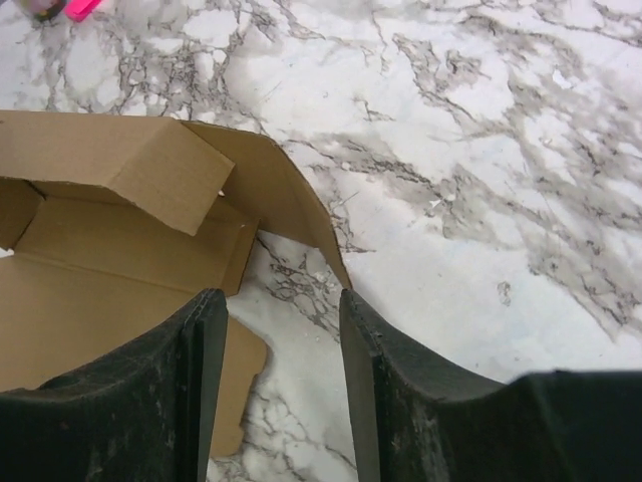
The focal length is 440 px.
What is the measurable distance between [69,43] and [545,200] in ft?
1.415

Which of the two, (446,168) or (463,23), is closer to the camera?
(446,168)

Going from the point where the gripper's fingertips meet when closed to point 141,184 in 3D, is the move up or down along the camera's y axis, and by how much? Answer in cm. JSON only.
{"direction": "up", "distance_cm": 4.3}

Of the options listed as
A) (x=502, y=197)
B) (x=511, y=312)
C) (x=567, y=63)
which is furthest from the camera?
(x=567, y=63)

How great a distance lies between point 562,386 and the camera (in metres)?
0.034

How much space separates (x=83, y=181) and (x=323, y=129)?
0.160 meters

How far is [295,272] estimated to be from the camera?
25.2 cm

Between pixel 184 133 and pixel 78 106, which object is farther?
pixel 78 106

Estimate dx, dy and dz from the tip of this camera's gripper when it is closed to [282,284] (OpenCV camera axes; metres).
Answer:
(-0.009, 0.005, 0.102)

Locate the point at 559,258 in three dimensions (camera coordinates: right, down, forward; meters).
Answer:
(0.118, 0.009, 0.222)

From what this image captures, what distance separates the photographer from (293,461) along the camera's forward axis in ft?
0.692

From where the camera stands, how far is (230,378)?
233 millimetres

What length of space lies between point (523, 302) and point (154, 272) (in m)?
0.212

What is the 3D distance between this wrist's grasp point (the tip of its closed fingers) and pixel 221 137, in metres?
0.085

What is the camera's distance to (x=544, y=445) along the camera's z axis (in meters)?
0.033

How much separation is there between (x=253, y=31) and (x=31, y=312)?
10.48 inches

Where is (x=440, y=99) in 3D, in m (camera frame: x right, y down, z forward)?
(0.075, -0.088, 0.278)

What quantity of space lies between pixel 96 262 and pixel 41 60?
25.1cm

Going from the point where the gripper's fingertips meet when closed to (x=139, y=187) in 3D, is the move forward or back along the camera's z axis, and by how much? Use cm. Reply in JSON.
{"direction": "forward", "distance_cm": 2.7}

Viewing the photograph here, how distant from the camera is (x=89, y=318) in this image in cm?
27.0

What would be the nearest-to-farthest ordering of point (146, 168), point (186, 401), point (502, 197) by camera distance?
1. point (186, 401)
2. point (146, 168)
3. point (502, 197)

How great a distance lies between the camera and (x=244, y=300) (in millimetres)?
252

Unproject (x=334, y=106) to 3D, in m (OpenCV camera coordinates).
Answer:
(0.009, -0.090, 0.295)

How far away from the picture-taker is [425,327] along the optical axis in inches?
8.78

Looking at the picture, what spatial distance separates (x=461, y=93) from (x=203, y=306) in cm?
22.5

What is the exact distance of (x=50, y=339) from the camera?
27.0 cm

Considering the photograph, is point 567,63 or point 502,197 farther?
point 567,63
